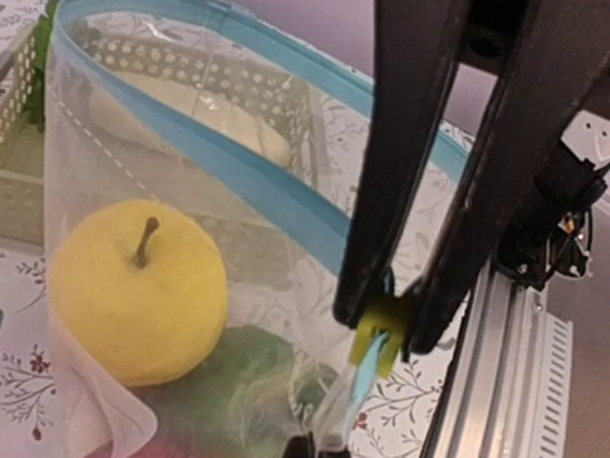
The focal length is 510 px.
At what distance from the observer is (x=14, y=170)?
39.9 centimetres

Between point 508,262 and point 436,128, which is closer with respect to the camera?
point 436,128

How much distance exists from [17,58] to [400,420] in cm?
44.6

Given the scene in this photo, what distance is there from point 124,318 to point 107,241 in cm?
3.2

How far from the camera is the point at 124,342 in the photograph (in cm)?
19.6

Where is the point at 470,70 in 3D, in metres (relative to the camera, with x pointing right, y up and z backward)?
(0.248, 0.235, -0.706)

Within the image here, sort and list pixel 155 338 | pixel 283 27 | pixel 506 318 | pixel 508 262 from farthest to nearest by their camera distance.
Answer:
1. pixel 283 27
2. pixel 508 262
3. pixel 506 318
4. pixel 155 338

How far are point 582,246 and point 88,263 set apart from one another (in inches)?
23.62

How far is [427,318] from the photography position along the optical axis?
76 millimetres

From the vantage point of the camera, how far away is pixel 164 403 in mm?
205

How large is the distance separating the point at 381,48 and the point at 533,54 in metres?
0.02

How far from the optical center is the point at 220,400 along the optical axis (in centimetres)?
21.1

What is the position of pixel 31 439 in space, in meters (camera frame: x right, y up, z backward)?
(-0.174, -0.137, -0.275)

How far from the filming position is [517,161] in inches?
2.67

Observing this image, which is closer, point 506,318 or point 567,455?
point 567,455

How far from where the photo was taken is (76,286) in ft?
0.64

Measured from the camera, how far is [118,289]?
0.642ft

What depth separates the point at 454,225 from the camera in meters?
0.07

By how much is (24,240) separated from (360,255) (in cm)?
36.4

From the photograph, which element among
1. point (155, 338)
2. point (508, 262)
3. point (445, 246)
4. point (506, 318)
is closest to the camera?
point (445, 246)

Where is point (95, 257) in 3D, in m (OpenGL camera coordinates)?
(-0.085, -0.013, -0.195)

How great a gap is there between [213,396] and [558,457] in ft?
1.13

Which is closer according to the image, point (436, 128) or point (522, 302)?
point (436, 128)
